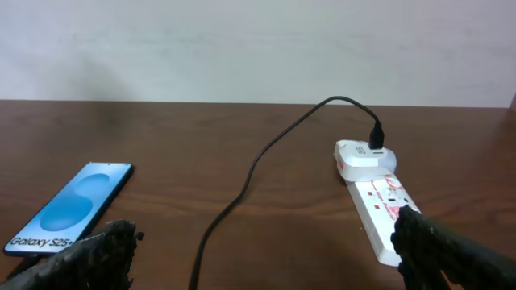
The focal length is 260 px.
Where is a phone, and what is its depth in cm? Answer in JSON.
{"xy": [65, 221], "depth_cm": 29.8}
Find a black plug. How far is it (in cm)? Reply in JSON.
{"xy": [376, 136], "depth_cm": 33.8}
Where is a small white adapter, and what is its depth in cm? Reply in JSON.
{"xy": [366, 165], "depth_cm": 33.0}
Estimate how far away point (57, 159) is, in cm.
41.6
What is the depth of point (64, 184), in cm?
36.7
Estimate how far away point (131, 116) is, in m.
0.553
